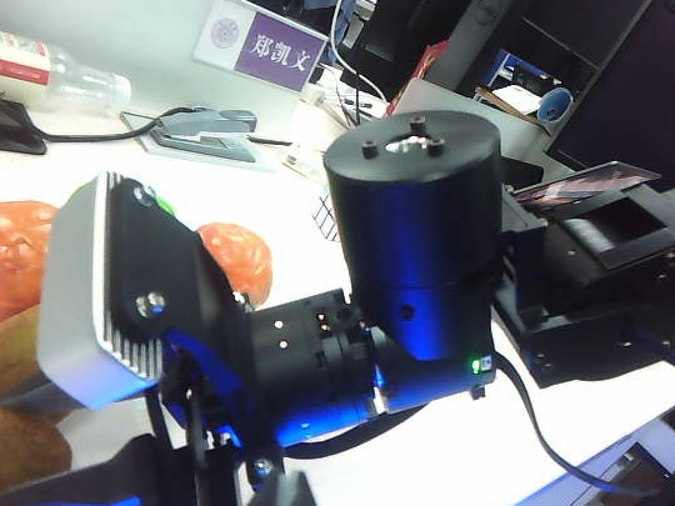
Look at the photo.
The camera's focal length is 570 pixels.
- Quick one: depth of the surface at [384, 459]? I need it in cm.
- 40.5 cm
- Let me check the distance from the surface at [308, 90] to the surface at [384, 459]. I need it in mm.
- 872 mm
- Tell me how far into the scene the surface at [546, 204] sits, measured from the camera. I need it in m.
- 1.070 m
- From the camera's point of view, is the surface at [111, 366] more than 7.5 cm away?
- yep
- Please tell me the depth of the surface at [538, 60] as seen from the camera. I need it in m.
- 1.303 m
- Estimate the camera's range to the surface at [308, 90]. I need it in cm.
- 113.3 cm
